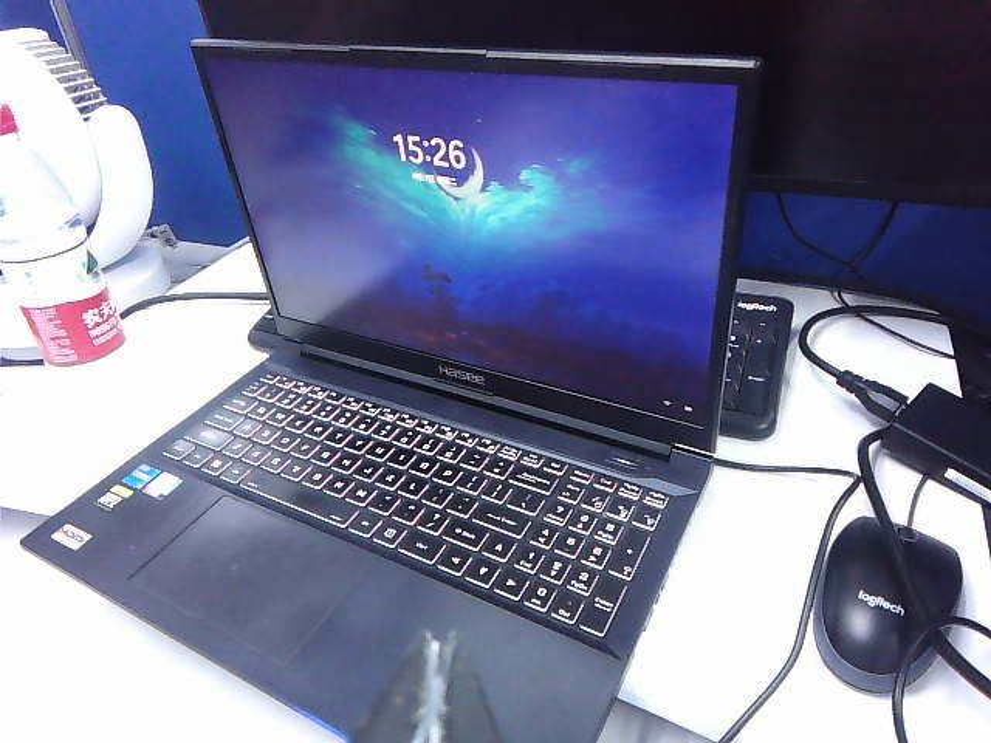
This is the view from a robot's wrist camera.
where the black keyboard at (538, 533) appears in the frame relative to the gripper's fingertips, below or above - Above.
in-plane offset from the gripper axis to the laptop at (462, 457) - 3 cm left; 21 cm down.
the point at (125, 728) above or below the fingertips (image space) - Below.
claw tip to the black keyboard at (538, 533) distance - 32 cm.
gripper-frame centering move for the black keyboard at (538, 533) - 2 cm right; 21 cm down.
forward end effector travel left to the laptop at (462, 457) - 30 cm.
